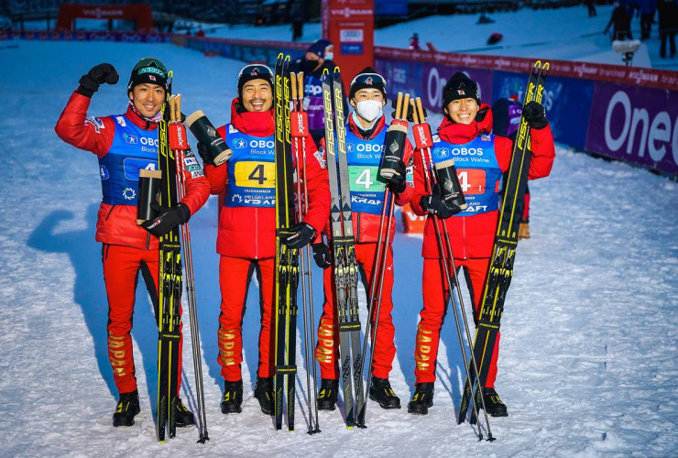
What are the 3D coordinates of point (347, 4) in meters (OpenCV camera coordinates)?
(0.25, -6.40, 20.84)

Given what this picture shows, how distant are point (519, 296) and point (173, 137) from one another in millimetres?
3809

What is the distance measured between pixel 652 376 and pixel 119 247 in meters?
3.62

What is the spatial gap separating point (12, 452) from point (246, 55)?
28393mm

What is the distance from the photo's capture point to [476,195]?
14.7ft

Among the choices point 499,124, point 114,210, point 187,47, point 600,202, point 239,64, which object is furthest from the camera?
point 187,47

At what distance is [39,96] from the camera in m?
18.8

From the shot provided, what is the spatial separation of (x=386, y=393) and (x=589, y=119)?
9.39 metres

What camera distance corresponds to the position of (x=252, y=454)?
158 inches

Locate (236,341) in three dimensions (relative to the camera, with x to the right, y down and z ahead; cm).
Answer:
(-63, 69, 450)

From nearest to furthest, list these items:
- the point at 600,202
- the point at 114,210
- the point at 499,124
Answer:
the point at 114,210 → the point at 499,124 → the point at 600,202

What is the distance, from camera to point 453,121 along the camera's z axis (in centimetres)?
455

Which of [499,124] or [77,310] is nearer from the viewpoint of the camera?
[77,310]

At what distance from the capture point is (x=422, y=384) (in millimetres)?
4582

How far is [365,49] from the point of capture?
21.3 metres

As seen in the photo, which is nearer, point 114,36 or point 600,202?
point 600,202

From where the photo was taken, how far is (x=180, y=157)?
169 inches

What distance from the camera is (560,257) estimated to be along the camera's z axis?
782 cm

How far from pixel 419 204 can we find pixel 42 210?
21.8 feet

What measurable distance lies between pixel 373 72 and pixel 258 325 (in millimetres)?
2525

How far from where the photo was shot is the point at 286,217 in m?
4.31

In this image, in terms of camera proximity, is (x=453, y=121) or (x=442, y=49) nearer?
(x=453, y=121)

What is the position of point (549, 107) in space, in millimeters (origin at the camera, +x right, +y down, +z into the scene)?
(3966, -2290, 13820)
